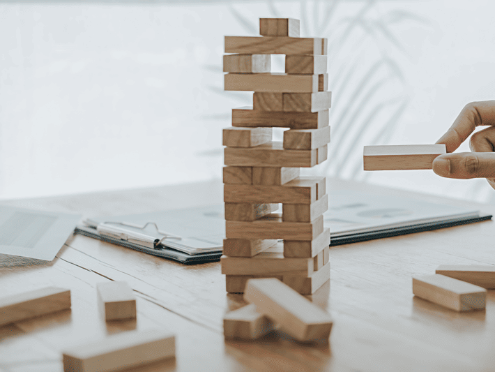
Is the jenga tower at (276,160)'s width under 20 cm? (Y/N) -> Y
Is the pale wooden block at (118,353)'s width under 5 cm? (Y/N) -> Y
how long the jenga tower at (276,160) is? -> That's around 19.8 cm.
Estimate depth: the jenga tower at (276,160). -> Around 69.6 cm.
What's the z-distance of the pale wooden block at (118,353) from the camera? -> I'd say 57.3 cm.
